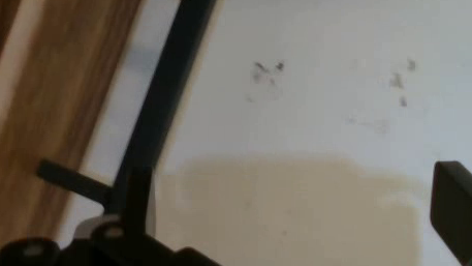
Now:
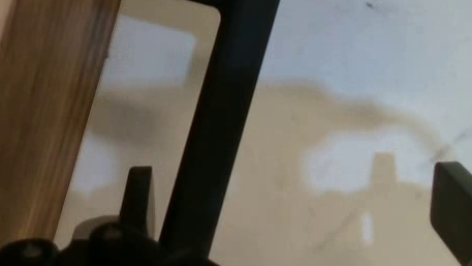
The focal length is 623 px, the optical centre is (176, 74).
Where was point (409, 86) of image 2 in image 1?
out of view
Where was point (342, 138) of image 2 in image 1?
out of view
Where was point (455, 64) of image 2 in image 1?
out of view
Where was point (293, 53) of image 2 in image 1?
out of view
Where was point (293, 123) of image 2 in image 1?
out of view
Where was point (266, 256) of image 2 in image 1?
out of view
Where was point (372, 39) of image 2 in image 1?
out of view
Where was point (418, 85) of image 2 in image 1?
out of view
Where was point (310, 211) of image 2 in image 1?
out of view
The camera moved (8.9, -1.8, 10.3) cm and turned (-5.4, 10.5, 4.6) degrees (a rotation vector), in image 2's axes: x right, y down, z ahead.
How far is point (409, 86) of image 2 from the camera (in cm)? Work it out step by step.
In image 1: out of view, so can't triangulate
Depth ≈ 24.0 cm
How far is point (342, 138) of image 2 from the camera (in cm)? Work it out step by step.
In image 1: out of view, so can't triangulate
Depth ≈ 24.2 cm
